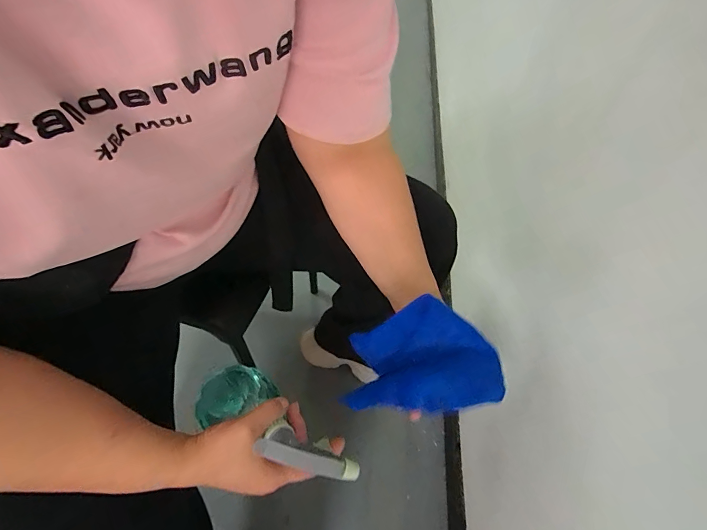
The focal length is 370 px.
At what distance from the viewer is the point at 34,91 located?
167mm

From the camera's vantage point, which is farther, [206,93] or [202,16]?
[206,93]

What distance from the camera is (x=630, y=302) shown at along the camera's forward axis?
1.329ft

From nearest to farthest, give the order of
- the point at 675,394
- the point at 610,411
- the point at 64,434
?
the point at 64,434
the point at 675,394
the point at 610,411

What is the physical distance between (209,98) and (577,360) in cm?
50.7

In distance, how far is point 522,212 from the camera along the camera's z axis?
57.3 centimetres

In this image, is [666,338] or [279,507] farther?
[279,507]

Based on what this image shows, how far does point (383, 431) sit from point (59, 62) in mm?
808

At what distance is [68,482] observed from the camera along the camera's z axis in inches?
10.35

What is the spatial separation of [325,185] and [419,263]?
14.1 centimetres

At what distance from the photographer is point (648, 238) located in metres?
0.381

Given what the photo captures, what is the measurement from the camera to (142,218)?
27.8cm

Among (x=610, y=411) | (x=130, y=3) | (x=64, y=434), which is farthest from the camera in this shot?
(x=610, y=411)

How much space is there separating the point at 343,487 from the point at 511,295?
50.7cm

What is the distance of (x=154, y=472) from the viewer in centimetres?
28.3

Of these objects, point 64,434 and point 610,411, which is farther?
point 610,411

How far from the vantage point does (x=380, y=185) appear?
1.230 feet

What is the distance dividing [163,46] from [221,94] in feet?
0.138

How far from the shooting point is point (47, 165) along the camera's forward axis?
183 millimetres

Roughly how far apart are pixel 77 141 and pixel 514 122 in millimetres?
656

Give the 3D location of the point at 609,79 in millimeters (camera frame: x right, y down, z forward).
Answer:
(298, -216, 425)

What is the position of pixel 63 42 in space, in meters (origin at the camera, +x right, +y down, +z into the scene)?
(-0.135, -0.104, 0.170)

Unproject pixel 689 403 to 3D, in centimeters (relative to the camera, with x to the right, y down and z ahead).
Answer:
(33.1, 13.6, 36.0)
